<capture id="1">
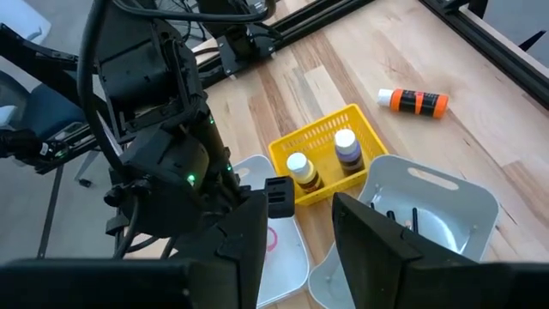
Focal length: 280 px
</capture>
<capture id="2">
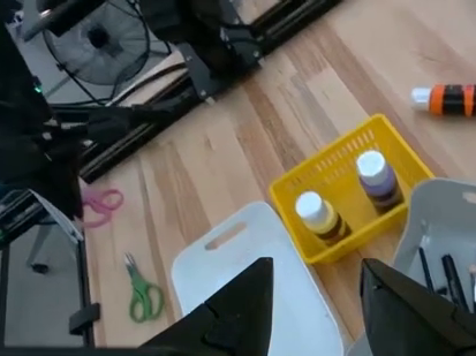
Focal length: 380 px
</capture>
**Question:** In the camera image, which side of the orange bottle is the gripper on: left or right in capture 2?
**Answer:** left

